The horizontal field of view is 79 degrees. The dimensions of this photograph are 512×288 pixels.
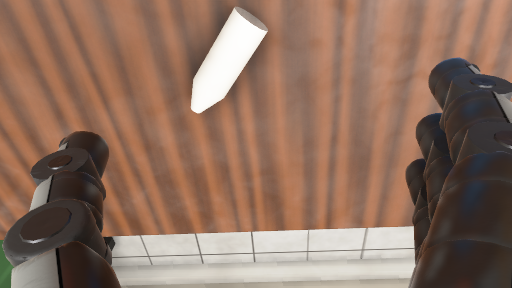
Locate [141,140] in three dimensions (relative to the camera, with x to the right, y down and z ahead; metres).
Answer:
(-0.139, -0.004, 0.379)

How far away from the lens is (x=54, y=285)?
0.07 metres

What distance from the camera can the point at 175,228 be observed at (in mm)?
465

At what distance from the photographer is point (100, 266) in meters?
0.08

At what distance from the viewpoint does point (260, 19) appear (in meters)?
0.30

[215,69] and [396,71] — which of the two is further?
[396,71]

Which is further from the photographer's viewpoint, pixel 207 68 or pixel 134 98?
pixel 134 98

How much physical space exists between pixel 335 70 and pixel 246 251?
157.2 centimetres

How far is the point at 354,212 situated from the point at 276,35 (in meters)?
0.27

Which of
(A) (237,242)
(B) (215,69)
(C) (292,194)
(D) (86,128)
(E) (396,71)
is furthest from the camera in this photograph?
(A) (237,242)

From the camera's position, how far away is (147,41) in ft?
1.03

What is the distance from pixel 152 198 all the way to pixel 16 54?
0.739ft

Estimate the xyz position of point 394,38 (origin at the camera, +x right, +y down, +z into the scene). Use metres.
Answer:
(0.136, -0.104, 0.308)

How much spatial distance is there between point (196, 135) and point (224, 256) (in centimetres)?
153.9

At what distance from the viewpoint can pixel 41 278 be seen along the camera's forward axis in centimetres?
7.1

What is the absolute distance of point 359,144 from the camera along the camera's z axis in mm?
378

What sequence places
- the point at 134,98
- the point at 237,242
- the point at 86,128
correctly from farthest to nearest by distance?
the point at 237,242 > the point at 86,128 > the point at 134,98

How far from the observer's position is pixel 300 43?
1.023 feet

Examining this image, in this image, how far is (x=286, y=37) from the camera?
30.9cm

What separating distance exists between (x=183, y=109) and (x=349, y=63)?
0.612 ft

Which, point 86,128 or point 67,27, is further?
point 86,128

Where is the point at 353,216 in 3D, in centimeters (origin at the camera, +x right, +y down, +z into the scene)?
(13.9, 10.3, 44.6)

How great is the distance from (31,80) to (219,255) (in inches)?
62.46
